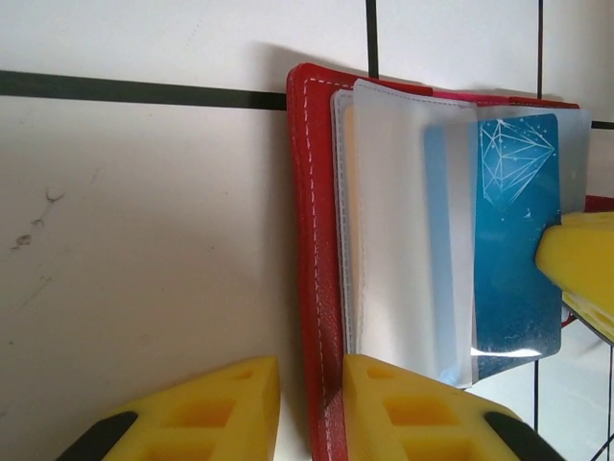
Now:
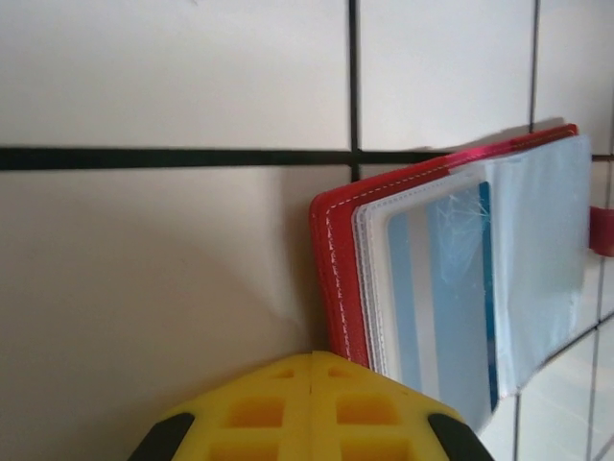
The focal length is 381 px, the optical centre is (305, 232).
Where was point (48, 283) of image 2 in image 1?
[111, 203]
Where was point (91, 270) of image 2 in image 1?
[147, 194]
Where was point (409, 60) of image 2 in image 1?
[422, 18]
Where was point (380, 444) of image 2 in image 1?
on the gripper
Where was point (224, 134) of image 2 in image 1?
[259, 78]
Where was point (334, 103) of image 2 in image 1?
[355, 55]
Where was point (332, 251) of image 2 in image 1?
moved
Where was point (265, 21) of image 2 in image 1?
out of view
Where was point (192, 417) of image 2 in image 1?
on the gripper
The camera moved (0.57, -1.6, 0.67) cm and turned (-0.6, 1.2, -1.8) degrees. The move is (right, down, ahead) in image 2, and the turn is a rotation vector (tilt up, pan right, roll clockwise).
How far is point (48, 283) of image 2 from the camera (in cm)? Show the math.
Match in image 1: (111, 203)
Lens distortion: small
Corrected for the turn = (111, 203) rotated by (0.6, -1.2, 1.8) degrees = (102, 192)
Shift in y = 192 - 283 = -91 px
Pixels from centre = 192 - 232 = -40 px
Depth = (focal length * move down - pixels from centre * move ahead) / shift = (381 * (-1.6) - (-40) * 0.67) / (-91) = (-609.6 - (-26.8)) / (-91) = -582.8 / (-91) = 6.4 cm
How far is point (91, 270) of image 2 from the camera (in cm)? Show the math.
Match in image 1: (147, 194)
Lens distortion: small
Corrected for the turn = (147, 194) rotated by (0.6, -1.2, 1.8) degrees = (139, 184)
Shift in y = 184 - 270 = -86 px
Pixels from centre = 184 - 232 = -48 px
Depth = (focal length * move down - pixels from centre * move ahead) / shift = (381 * (-1.6) - (-48) * 0.67) / (-86) = (-609.6 - (-32.16)) / (-86) = -577.44 / (-86) = 6.7 cm
